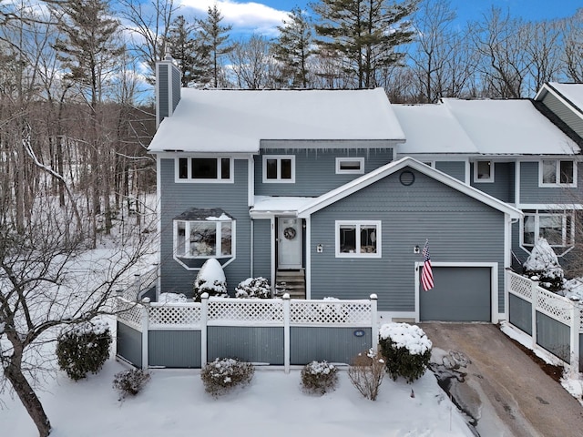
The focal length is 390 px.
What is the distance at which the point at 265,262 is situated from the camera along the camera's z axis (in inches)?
585

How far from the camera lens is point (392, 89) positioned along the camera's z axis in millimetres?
31609

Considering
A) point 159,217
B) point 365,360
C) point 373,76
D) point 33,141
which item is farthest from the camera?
point 373,76

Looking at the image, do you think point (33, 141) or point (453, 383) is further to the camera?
point (33, 141)

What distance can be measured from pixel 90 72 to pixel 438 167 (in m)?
22.2

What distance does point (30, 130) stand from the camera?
17.9 metres

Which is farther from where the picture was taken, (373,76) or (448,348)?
(373,76)

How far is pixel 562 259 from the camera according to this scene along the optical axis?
1577 centimetres

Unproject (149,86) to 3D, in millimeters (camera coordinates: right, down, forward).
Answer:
(-9051, -8411, 25188)

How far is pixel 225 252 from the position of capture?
1471 centimetres

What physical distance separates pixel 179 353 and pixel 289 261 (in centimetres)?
671

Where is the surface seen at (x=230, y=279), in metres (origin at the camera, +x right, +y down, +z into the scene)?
(-2.30, 2.26, 14.72)

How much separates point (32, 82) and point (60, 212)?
44.8 ft

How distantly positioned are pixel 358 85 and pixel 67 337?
1004 inches

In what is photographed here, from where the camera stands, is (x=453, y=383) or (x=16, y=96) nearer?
(x=453, y=383)

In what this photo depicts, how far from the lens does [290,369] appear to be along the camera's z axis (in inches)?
378

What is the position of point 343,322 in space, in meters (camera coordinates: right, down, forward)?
(1.27, 2.54, 9.59)

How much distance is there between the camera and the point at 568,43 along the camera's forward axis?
28.5 m

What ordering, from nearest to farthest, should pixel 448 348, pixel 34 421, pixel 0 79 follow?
pixel 34 421, pixel 448 348, pixel 0 79

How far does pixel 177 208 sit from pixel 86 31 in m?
16.6

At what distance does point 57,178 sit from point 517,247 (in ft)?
68.3

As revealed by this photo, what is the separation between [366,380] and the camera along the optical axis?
8.30 meters

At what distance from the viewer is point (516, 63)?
3014 centimetres
